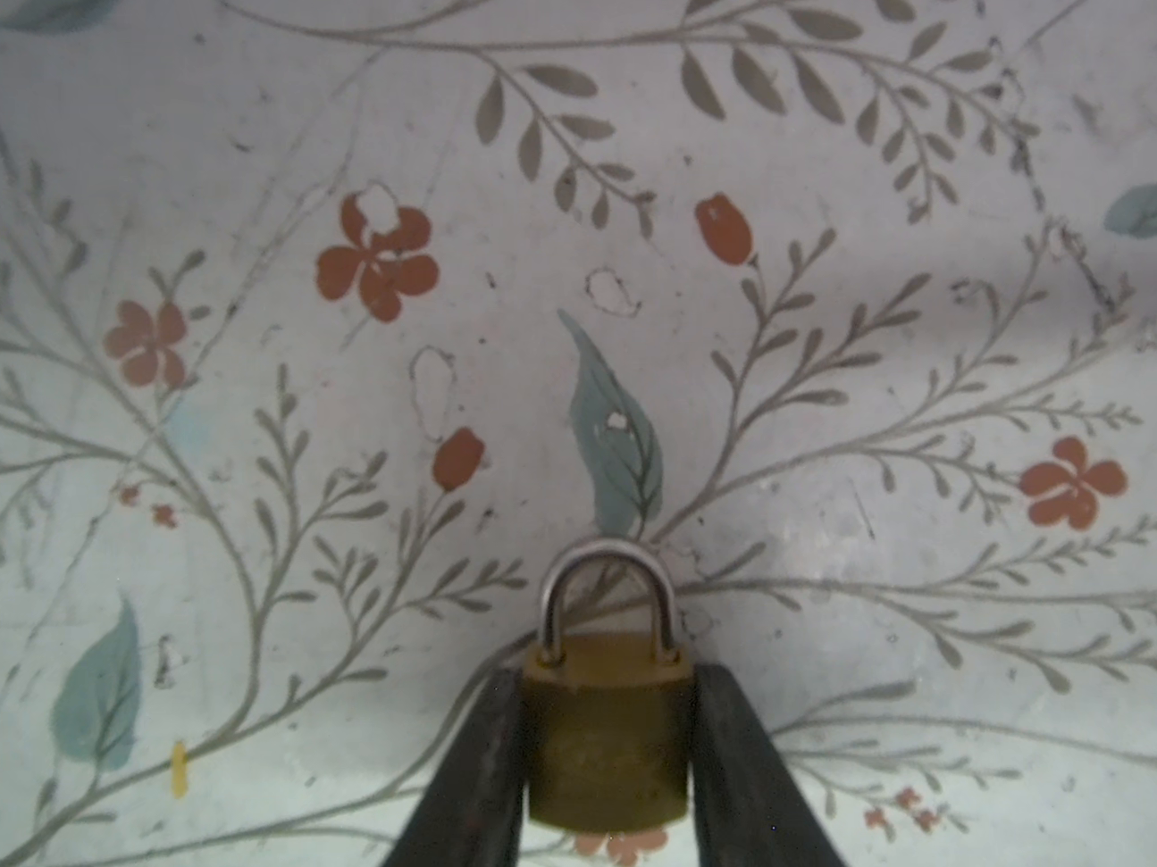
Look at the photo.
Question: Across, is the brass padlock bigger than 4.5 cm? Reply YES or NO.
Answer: NO

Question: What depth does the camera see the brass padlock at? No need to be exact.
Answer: about 8 cm

